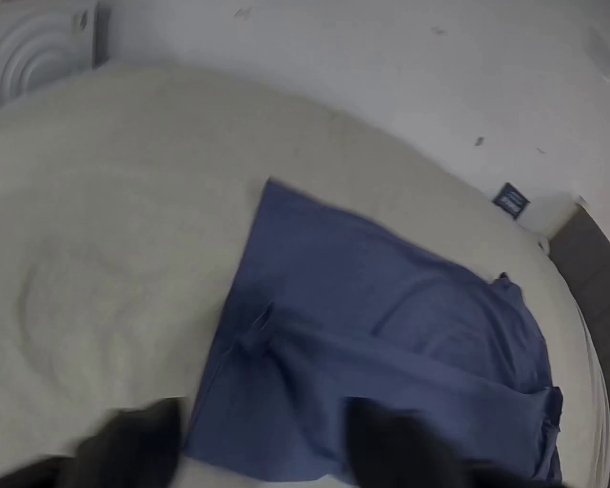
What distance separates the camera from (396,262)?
376 millimetres

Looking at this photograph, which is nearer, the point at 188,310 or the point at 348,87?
the point at 188,310

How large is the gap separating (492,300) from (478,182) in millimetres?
815

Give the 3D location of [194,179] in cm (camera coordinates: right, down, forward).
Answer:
(-14.5, -9.1, 33.8)

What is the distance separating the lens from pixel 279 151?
47.1 cm

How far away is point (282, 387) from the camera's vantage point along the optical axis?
0.660 ft

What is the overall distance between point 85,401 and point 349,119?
0.94 metres

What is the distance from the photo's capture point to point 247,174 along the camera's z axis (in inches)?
15.16

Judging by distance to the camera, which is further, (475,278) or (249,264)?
(475,278)

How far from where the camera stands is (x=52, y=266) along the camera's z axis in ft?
0.60

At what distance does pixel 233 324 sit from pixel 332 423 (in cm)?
12.3

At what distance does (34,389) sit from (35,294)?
92 millimetres

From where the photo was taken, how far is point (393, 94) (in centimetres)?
88.3

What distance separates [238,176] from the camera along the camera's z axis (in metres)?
0.37

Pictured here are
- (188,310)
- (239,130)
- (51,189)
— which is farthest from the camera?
(239,130)

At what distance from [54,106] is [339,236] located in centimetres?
66.6

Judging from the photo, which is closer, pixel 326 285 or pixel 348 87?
pixel 326 285

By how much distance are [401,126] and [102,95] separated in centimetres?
96.8

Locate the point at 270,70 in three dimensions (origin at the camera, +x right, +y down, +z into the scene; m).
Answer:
(-0.102, -0.655, 0.886)

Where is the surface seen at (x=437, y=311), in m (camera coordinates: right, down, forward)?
(0.188, 0.088, 0.347)

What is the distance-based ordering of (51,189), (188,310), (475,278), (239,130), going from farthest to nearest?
1. (239,130)
2. (475,278)
3. (51,189)
4. (188,310)

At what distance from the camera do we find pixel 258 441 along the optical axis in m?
0.16

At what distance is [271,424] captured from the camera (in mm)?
177
